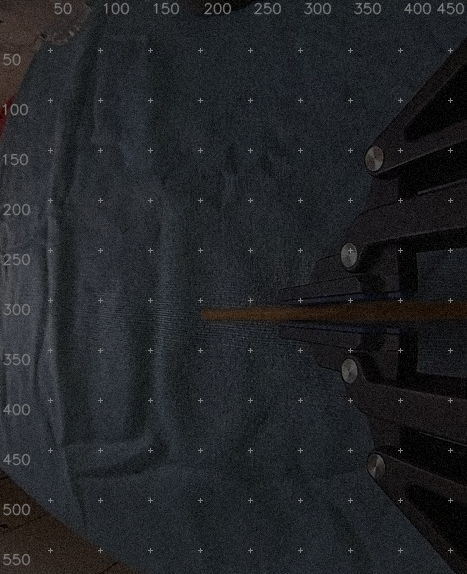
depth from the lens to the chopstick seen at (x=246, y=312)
Around 13 cm
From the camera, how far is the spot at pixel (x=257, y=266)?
Around 15 cm
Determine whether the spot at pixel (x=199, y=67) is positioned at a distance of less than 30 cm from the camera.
Yep
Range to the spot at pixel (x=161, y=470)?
Around 16 cm
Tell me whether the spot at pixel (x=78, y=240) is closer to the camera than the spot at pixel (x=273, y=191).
Nope
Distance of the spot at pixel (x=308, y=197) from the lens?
Around 14 cm
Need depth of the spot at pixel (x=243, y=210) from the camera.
Around 16 cm
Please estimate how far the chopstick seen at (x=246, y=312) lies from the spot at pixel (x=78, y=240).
Around 15 cm
